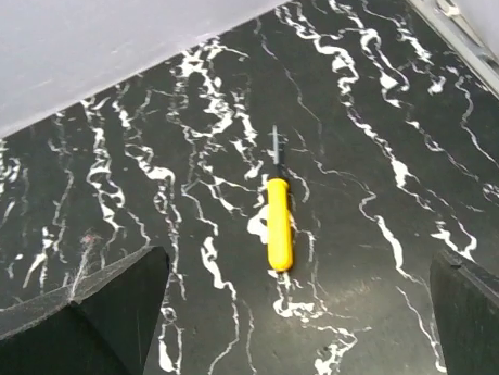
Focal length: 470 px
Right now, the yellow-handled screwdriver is 24 centimeters from the gripper tips.
